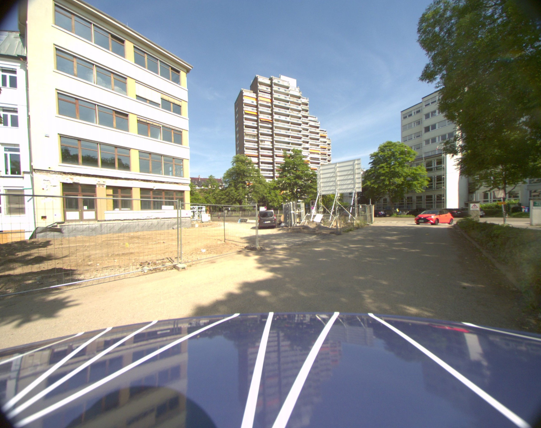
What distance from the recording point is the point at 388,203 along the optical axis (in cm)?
4598

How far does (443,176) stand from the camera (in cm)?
3614

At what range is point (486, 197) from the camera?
3869 centimetres

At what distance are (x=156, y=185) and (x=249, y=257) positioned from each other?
2024 centimetres

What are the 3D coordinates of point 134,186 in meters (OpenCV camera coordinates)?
(-14.79, -2.99, 21.11)

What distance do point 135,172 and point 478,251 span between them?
27.0 metres

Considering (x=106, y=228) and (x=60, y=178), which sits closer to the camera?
(x=60, y=178)

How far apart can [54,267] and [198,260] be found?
14.8 feet

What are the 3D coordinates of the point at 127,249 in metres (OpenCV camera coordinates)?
(-6.80, 1.70, 9.25)

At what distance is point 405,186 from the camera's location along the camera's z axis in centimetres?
3647

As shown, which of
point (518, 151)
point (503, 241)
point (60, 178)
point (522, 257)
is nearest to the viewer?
point (522, 257)

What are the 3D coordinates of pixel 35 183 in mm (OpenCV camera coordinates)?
(-19131, -2503, 15912)

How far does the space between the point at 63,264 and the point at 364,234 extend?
51.0ft

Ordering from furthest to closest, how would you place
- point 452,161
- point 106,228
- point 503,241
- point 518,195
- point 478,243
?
1. point 518,195
2. point 106,228
3. point 478,243
4. point 452,161
5. point 503,241

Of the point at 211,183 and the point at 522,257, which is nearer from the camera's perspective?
the point at 522,257

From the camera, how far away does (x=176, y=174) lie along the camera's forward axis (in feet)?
91.6

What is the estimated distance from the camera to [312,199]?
45.2 metres

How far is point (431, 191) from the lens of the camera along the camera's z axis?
38.6 m

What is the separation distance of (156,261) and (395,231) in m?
14.8

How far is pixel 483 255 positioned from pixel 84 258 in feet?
47.3

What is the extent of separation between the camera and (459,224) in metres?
13.4

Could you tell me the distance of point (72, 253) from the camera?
908cm
